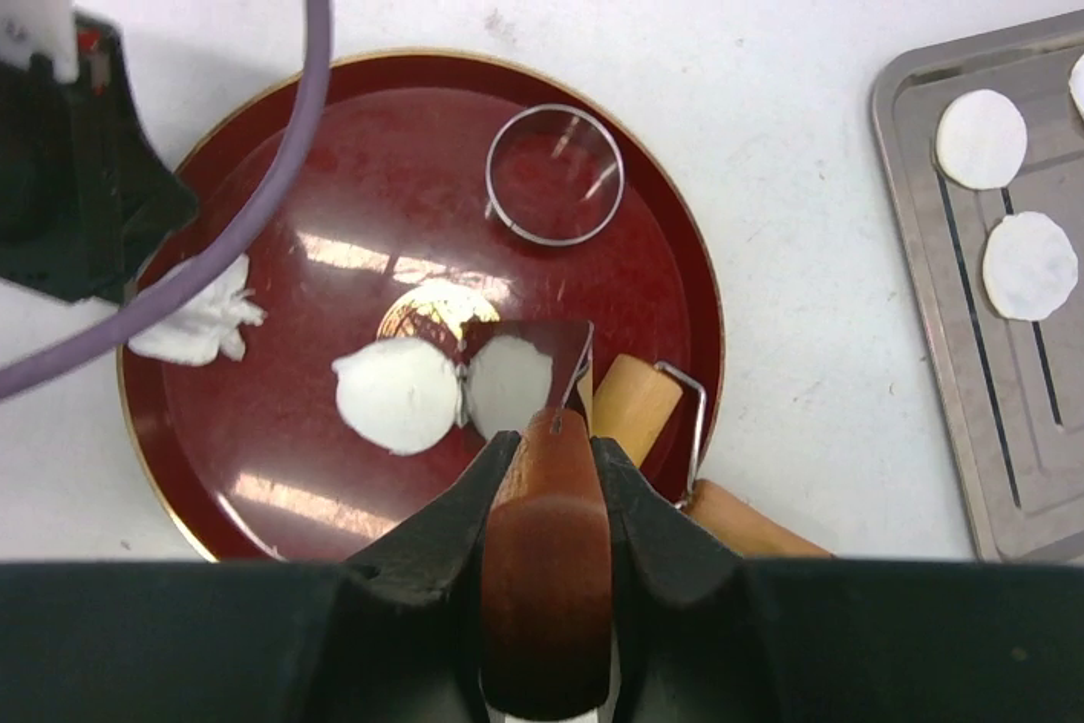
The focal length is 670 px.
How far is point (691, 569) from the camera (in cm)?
7.5
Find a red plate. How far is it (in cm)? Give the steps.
Position in the image: (383, 259)
Opposite edges: (124, 404), (663, 173)
Span in the image = sqrt((663 - 124)**2 + (404 - 173)**2) = 586 px
True span ~ 29.1 cm
Distance from the camera = focal length * true span / span in the image = 670 * 29.1 / 586 = 33.3 cm
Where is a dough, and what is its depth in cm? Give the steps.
Position in the image: (1028, 268)
Opposite edges: (1030, 212), (1030, 320)
Span in the image = 320 - 212 = 108 px
True span ~ 7.0 cm
Distance from the camera = focal length * true span / span in the image = 670 * 7.0 / 108 = 43.4 cm
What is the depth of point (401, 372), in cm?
34.9
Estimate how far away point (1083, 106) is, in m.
0.43
